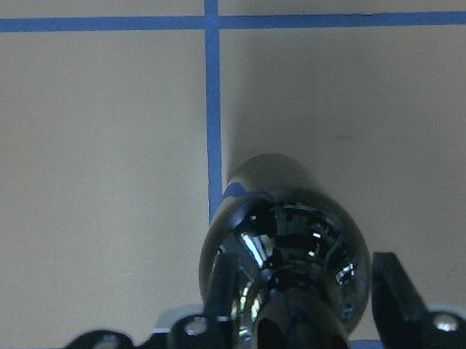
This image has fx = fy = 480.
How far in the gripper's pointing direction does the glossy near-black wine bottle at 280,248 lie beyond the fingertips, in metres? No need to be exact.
0.02
